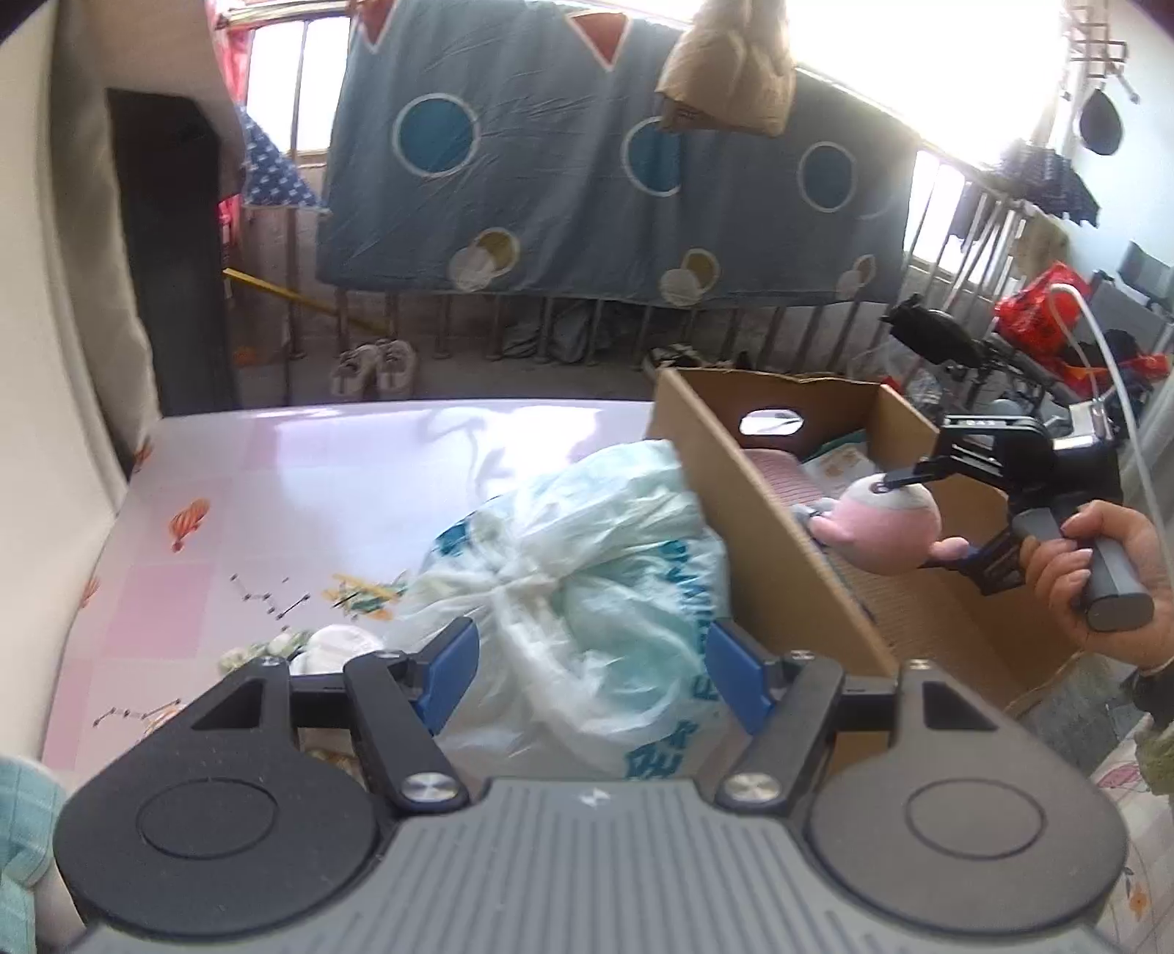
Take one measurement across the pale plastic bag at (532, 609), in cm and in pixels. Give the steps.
Physical size ≈ 19.9 cm
Opposite edges: (396, 611), (727, 608)
Apparent size = sqrt((727 - 396)^2 + (611 - 608)^2) = 331 px
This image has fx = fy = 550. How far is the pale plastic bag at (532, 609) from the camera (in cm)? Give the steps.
Distance from the camera = focal length * physical size / apparent size = 550 * 19.9 / 331 = 33.1 cm
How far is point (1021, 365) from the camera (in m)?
1.23
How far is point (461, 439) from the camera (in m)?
0.54
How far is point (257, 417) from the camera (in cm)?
51.9
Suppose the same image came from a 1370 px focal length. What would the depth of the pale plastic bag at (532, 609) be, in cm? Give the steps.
Distance from the camera = focal length * physical size / apparent size = 1370 * 19.9 / 331 = 82.4 cm
